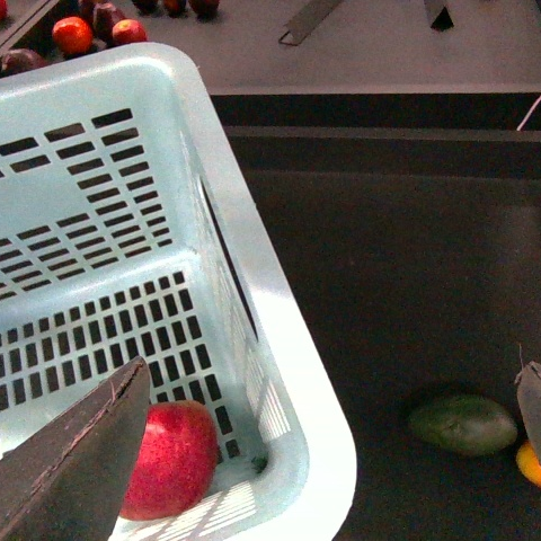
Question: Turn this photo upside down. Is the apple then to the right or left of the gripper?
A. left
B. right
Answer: B

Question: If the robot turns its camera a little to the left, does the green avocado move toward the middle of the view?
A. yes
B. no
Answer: B

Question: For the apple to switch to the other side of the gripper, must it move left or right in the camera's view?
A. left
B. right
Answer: B

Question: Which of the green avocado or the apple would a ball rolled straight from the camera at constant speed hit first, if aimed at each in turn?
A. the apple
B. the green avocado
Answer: A

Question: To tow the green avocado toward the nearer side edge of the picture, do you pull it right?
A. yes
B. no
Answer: A

